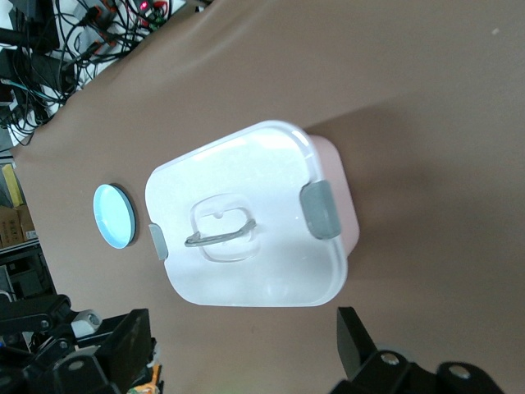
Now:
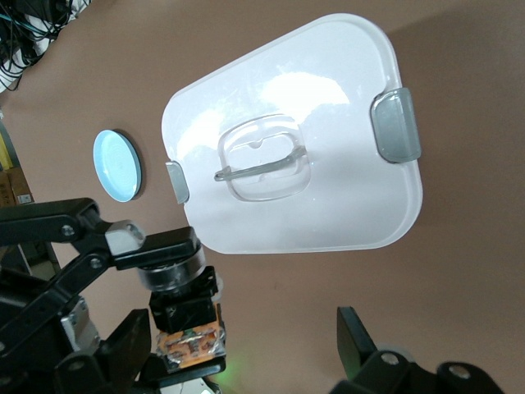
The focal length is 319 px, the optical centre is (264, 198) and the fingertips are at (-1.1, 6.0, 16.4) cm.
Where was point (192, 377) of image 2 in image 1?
out of view
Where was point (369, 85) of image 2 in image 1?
[298, 177]
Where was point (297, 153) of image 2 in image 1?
[248, 227]
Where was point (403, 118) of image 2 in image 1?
[324, 204]
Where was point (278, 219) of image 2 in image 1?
[239, 278]
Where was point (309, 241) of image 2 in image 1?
[264, 298]
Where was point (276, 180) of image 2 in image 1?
[236, 245]
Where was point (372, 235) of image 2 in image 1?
[310, 295]
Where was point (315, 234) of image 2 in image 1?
[268, 292]
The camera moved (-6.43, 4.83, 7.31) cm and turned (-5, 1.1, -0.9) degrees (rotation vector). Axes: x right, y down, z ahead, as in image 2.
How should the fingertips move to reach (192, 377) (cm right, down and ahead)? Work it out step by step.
Same point in image 1: out of view, so can't triangulate
Estimated depth ≈ 18.1 cm
Right of the camera = (x - centre x) × depth / focal length = (192 - 264) × 18.1 / 319 = -4.1 cm
Down from the camera = (y - centre y) × depth / focal length = (377 - 198) × 18.1 / 319 = 10.2 cm
From the fingertips = (right, down, depth) - fingertips = (-4.1, 10.2, 18.1) - (-1.1, 6.0, 16.4) = (-3.0, 4.2, 1.7) cm
If I closed now, would that point be between the fingertips? no
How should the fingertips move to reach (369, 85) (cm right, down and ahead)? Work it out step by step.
Same point in image 1: (298, 177)
Lens distortion: small
With the camera's turn undone = (298, 177) rotated by (5, -1.1, 0.9) degrees = (293, 149)
Parallax in x = 293 - 369 = -76 px
Pixels from centre = 293 - 264 = 29 px
Depth = (focal length × move right - pixels from centre × move ahead) / parallax = (319 × (-6.43) - 29 × 7.31) / (-76) = (-2051.17 - 211.99) / (-76) = -2263.16 / (-76) = 29.8 cm
Right of the camera = (x - centre x) × depth / focal length = (369 - 264) × 29.8 / 319 = 9.8 cm
Down from the camera = (y - centre y) × depth / focal length = (85 - 198) × 29.8 / 319 = -10.6 cm
From the fingertips = (right, down, depth) - fingertips = (9.8, -10.6, 29.8) - (-1.1, 6.0, 16.4) = (10.9, -16.6, 13.4) cm
If I closed now, would that point be between the fingertips? no
